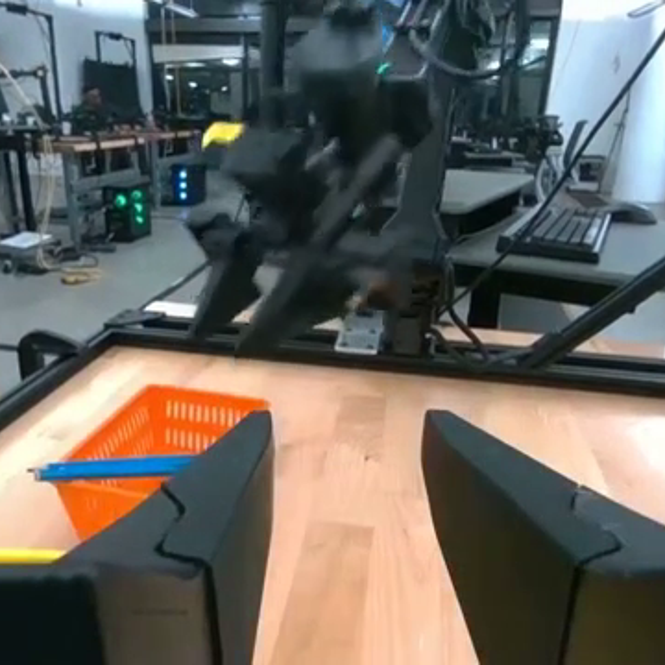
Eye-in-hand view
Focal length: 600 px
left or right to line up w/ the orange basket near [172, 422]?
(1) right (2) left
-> 2
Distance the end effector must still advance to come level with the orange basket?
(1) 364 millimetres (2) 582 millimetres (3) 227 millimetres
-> 1
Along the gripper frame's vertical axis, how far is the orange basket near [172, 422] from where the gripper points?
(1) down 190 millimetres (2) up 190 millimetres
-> 1
